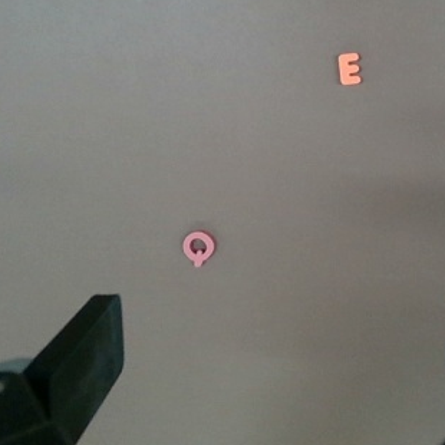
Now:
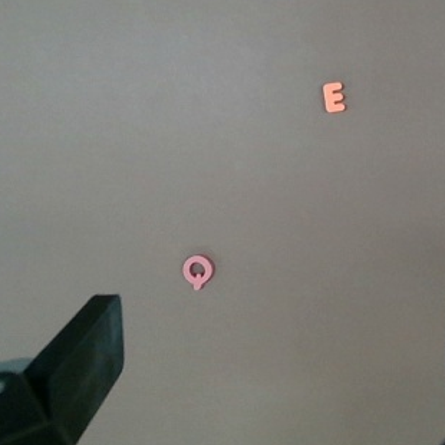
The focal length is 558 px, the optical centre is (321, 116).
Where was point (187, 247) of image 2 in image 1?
[187, 222]
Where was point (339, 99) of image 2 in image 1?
[355, 71]
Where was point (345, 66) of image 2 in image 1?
[362, 36]
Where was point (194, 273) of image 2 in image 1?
[195, 249]
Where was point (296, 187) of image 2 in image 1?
[305, 163]
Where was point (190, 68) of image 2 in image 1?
[192, 31]
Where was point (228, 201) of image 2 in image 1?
[233, 176]
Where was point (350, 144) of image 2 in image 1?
[365, 119]
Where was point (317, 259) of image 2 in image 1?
[325, 237]
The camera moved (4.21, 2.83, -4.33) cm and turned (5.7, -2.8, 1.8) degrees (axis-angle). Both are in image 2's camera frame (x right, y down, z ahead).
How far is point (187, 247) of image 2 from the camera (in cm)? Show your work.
Same point in image 1: (187, 222)
Lens distortion: small
Without the rotation = (187, 222) rotated by (-5.7, 2.8, -1.8) degrees = (217, 283)
Parallax in y = 283 - 247 = 36 px
Pixels from centre = 283 - 116 = 167 px
Depth = (focal length * move down - pixels from centre * move ahead) / parallax = (558 * 2.83 - 167 * (-4.33)) / 36 = (1579.14 - (-723.11)) / 36 = 2302.25 / 36 = 64.0 cm
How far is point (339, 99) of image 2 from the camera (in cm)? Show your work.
Same point in image 1: (355, 71)
Lens distortion: small
Without the rotation = (355, 71) rotated by (-5.7, 2.8, -1.8) degrees = (382, 125)
Parallax in x = 382 - 339 = 43 px
Pixels from centre = 382 - 321 = 61 px
Depth = (focal length * move right - pixels from centre * move ahead) / parallax = (558 * 4.21 - 61 * (-4.33)) / 43 = (2349.18 - (-264.13)) / 43 = 2613.31 / 43 = 60.8 cm
